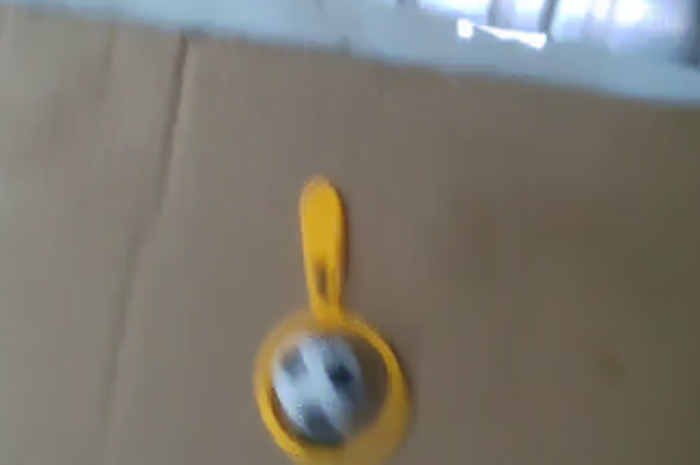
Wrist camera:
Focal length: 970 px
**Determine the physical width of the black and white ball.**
I'd say 34 mm.

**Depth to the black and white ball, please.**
It's roughly 371 mm from the lens.

